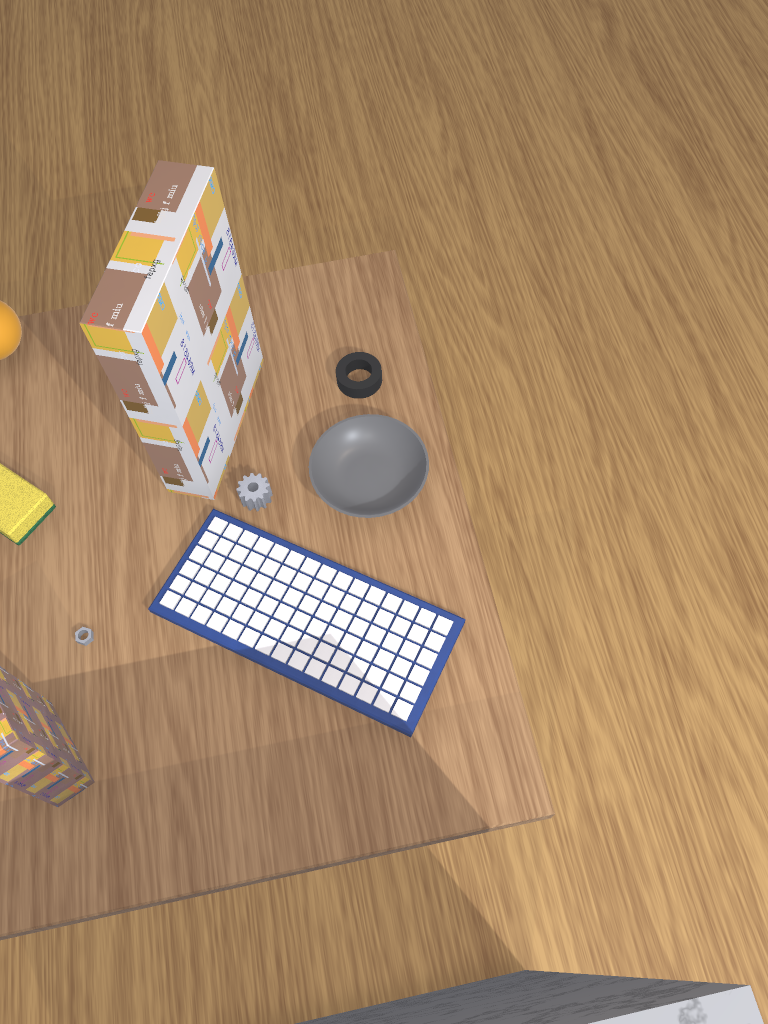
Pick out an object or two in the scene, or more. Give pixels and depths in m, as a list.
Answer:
- gear [254,492]: 0.937 m
- keyboard [310,620]: 0.876 m

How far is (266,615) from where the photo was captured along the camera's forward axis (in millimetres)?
880

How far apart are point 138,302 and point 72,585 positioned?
34.7 centimetres

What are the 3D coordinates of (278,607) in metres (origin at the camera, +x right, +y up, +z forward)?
(-0.108, -0.098, 0.880)

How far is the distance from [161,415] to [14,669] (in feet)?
1.009

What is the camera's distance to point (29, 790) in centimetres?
74.4

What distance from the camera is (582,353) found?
6.155 feet

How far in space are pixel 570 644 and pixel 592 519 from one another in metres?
0.265

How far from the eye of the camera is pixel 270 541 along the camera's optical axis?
3.004 feet

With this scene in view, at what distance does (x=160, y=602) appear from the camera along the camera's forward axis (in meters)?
0.887

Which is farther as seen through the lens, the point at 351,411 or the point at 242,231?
the point at 242,231

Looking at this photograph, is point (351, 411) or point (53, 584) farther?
point (351, 411)

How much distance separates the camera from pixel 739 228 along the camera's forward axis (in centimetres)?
203.0

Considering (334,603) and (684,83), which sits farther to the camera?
(684,83)

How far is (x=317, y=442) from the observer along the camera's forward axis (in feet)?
3.138

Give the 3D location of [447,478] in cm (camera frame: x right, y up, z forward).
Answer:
(7.1, 3.8, 96.4)

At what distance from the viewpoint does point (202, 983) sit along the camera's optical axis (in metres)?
1.337

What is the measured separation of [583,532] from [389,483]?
2.676 ft
